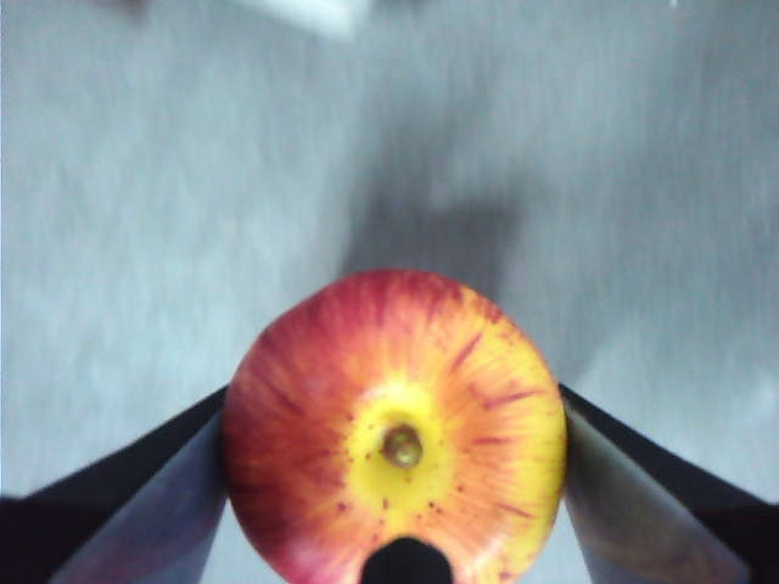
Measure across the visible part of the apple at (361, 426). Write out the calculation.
True size ≈ 6.4 cm
Edge pixels: (221, 428), (563, 425)
Size in the image = √((563 − 221)² + (428 − 425)²) = 342 px
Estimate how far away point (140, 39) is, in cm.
15.9
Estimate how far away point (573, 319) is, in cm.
16.0
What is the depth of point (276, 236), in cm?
16.4
